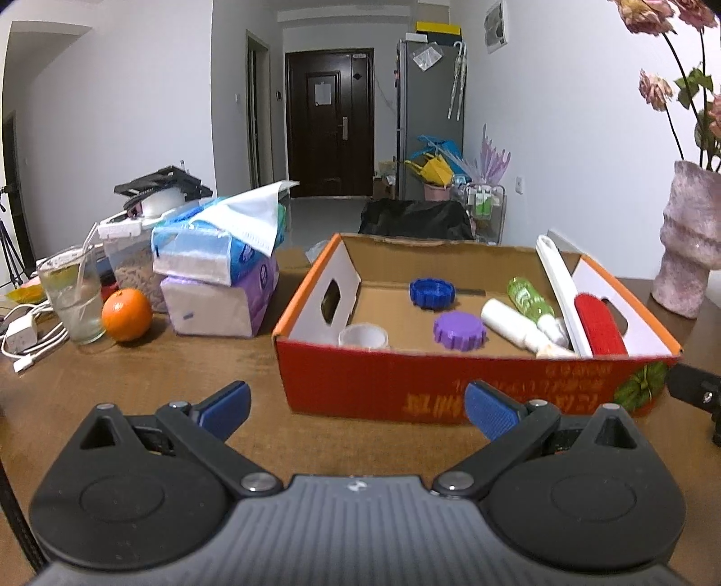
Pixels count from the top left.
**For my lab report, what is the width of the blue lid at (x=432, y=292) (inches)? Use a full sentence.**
The width across the blue lid at (x=432, y=292) works out to 2.1 inches.

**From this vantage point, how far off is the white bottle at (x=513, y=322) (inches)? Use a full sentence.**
Along the camera's viewing axis, the white bottle at (x=513, y=322) is 12.2 inches out.

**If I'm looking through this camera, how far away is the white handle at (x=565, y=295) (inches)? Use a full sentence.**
In camera coordinates, the white handle at (x=565, y=295) has a depth of 11.7 inches.

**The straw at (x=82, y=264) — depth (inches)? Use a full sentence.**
From where the picture was taken, the straw at (x=82, y=264) is about 11.5 inches away.

